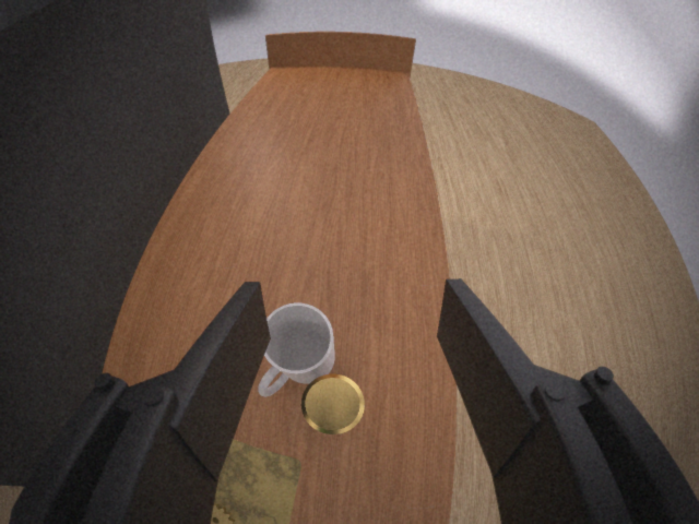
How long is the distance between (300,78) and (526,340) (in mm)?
1617

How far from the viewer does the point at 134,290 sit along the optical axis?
38.5 cm

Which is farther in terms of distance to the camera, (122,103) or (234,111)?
(234,111)

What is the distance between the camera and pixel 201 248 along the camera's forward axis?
0.436 m

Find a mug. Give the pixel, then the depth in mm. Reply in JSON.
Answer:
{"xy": [297, 346], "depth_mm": 355}

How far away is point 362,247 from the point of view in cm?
44.7

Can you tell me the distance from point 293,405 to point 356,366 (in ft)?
0.326

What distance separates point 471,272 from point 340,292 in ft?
4.084

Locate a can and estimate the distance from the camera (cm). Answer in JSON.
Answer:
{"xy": [332, 404], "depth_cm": 20.4}

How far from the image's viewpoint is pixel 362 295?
40.2cm

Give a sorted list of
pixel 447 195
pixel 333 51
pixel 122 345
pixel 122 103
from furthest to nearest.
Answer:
pixel 447 195, pixel 333 51, pixel 122 103, pixel 122 345

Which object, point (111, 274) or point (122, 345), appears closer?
point (122, 345)

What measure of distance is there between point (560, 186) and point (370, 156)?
2.392 m

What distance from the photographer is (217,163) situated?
21.97 inches

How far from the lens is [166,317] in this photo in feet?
1.203

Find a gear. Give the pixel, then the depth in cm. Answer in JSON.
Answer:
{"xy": [221, 515], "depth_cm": 21.7}

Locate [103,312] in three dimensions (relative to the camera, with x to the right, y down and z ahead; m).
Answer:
(-0.664, 0.137, 0.522)

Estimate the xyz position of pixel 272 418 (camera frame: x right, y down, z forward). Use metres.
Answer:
(-0.099, 0.202, 0.305)

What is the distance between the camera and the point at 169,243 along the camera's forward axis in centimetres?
43.9

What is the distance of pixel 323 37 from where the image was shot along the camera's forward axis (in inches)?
31.40
